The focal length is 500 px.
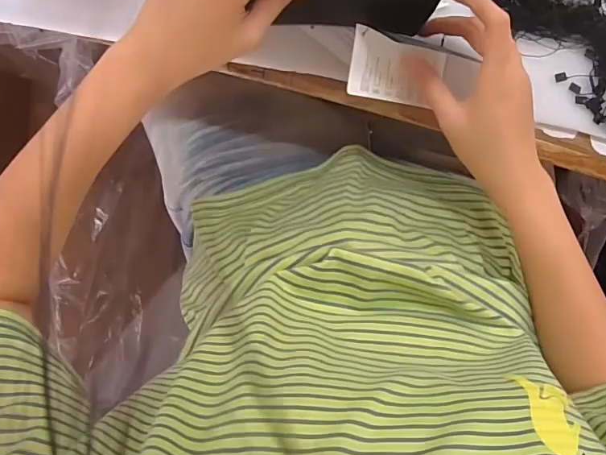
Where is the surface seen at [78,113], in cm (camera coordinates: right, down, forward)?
(-14.8, -6.8, 29.4)

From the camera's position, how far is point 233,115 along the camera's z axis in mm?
502

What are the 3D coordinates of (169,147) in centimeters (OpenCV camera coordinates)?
(-13.9, -7.9, 49.7)

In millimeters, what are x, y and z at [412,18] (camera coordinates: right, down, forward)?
(75, -145, 318)

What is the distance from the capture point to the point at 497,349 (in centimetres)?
31.8

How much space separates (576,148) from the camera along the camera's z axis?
0.380 meters

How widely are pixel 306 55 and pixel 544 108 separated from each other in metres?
0.205

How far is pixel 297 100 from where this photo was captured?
1.695ft

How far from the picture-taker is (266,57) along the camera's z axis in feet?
1.276

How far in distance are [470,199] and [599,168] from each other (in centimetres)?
12.3

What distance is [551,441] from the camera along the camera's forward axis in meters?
0.220

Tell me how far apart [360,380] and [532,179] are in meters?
0.187

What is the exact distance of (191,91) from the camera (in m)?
0.527

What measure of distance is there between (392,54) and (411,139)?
5.75 inches

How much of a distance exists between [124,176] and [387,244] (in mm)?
535

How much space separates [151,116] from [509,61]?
1.295 ft

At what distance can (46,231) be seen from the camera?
1.043 feet

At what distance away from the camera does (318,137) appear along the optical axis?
485mm
